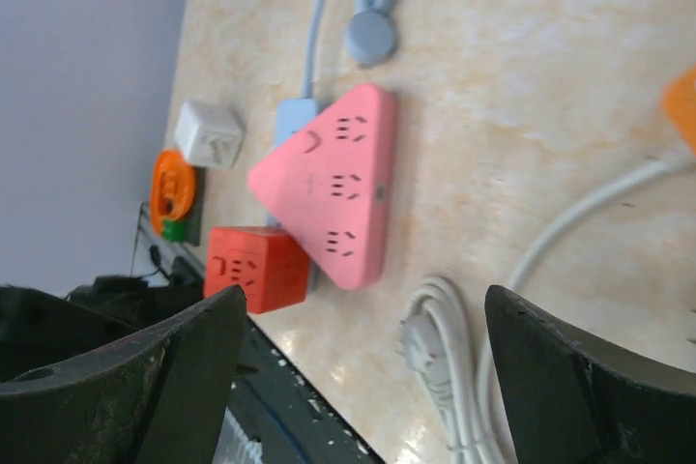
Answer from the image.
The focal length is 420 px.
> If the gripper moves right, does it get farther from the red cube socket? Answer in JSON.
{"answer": true}
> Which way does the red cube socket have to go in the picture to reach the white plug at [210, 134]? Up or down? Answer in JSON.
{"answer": "up"}
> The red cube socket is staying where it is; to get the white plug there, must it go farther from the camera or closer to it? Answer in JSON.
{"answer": "closer"}
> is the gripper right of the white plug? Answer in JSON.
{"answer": true}
